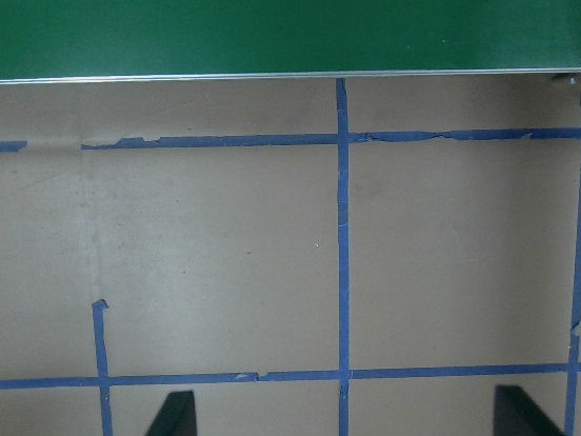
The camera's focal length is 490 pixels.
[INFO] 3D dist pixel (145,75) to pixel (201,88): 8.0 cm.
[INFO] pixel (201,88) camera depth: 46.4 cm.
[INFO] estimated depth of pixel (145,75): 39.0 cm.
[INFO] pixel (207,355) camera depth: 49.9 cm.
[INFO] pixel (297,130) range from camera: 46.8 cm.
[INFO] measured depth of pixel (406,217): 47.8 cm.
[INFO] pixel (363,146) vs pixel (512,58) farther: Pixel (363,146).
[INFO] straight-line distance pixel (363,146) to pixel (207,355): 26.2 cm.
